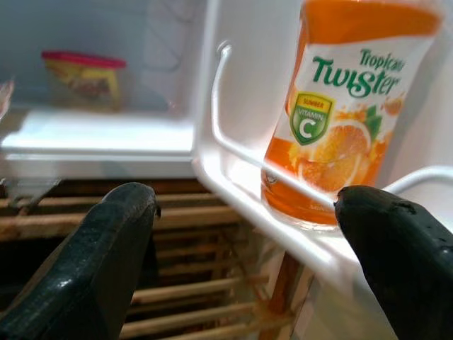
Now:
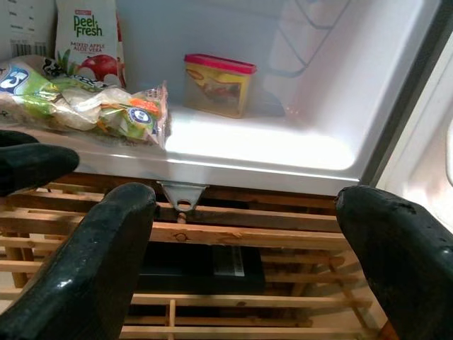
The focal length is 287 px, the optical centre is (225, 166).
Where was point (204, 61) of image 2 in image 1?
[65, 58]
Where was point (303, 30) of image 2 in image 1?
[171, 26]
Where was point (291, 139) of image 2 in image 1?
[156, 128]
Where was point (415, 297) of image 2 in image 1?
on the gripper
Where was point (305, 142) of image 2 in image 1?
[169, 129]
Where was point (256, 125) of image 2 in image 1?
[128, 118]
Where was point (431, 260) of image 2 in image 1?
on the gripper
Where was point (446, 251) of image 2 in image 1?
on the gripper
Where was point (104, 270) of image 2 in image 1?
on the gripper
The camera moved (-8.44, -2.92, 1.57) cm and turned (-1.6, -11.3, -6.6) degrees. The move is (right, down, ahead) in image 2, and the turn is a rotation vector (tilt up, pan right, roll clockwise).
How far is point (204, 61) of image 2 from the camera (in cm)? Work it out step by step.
In image 1: (65, 58)
Lens distortion: small
Without the rotation = (65, 58) rotated by (1.6, 11.3, 6.6) degrees = (144, 44)
Shift in x = 144 - 204 = -60 px
Pixels from centre = 144 - 225 = -81 px
Depth = (focal length * move right - pixels from centre * move ahead) / shift = (287 * (-8.44) - (-81) * 1.57) / (-60) = (-2422.28 - (-127.17)) / (-60) = -2295.11 / (-60) = 38.3 cm
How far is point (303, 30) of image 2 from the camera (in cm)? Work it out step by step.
In image 1: (171, 26)
Lens distortion: small
Without the rotation = (171, 26) rotated by (1.6, 11.3, 6.6) degrees = (245, 16)
Shift in x = 245 - 303 = -58 px
Pixels from centre = 245 - 225 = 20 px
Depth = (focal length * move right - pixels from centre * move ahead) / shift = (287 * (-8.44) - 20 * 1.57) / (-58) = (-2422.28 - 31.4) / (-58) = -2453.68 / (-58) = 42.3 cm
